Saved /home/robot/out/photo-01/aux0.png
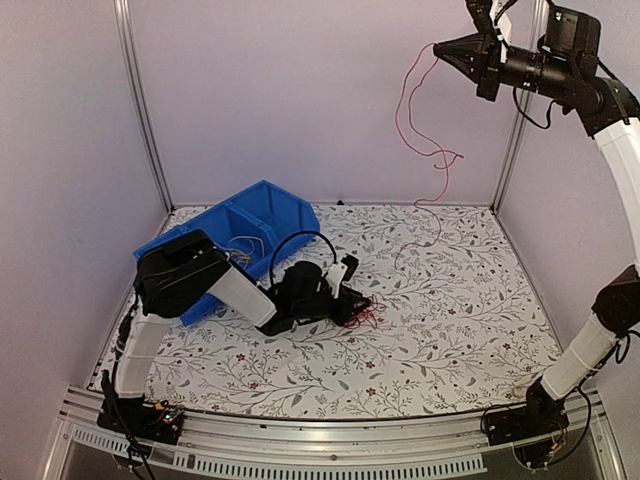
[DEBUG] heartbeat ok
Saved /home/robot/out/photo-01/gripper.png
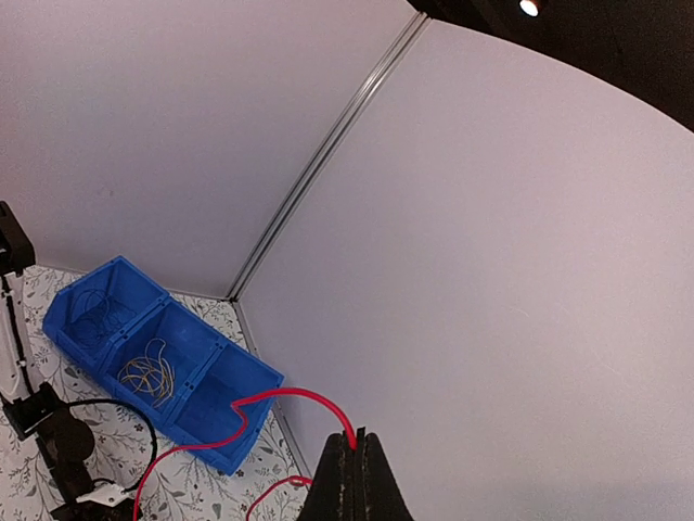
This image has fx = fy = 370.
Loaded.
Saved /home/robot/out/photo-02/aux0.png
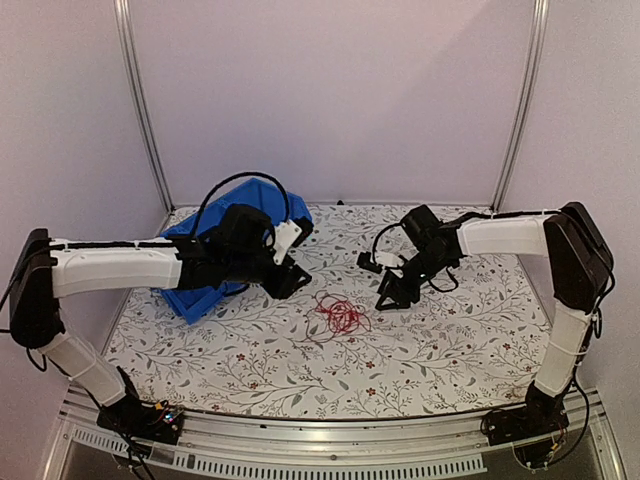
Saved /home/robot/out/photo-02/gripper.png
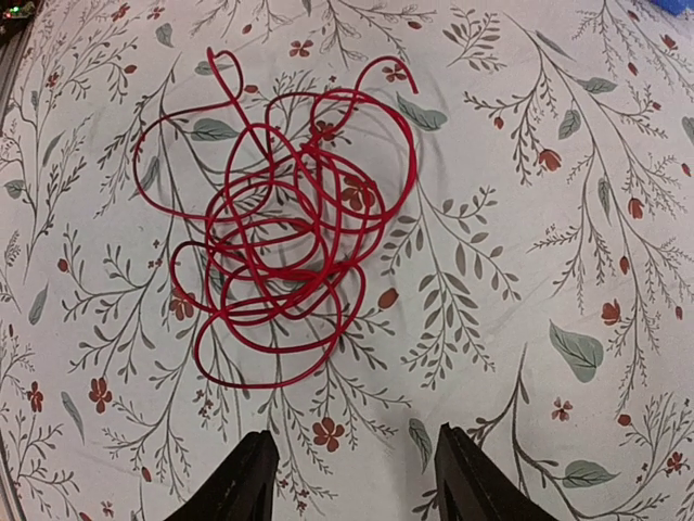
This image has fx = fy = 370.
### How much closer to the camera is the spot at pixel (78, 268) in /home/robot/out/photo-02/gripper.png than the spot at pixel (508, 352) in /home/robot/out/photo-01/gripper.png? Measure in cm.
34 cm

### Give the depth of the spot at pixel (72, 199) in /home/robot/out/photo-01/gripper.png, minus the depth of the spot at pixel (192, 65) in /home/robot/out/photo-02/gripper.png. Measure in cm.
49 cm

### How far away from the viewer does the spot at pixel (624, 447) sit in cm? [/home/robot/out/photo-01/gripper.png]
Approx. 35 cm

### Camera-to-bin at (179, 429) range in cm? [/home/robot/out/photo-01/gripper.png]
Approx. 56 cm

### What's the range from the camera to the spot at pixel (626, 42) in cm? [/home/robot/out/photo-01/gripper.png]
Approx. 231 cm

